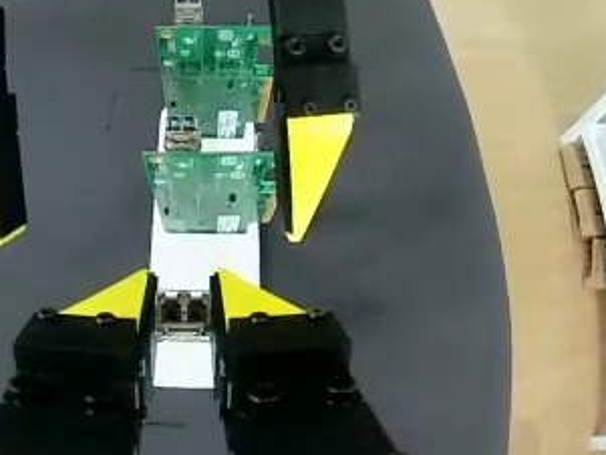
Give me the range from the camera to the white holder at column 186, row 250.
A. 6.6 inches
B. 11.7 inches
B. 11.7 inches
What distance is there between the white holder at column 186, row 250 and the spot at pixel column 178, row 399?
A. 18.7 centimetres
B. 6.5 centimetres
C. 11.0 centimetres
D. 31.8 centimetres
C. 11.0 centimetres
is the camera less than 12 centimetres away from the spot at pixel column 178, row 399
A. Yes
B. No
B. No
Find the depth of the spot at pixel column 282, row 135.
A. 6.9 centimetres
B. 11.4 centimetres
B. 11.4 centimetres
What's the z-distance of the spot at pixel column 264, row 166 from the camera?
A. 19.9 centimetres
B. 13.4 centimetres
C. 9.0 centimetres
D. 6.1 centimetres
A. 19.9 centimetres
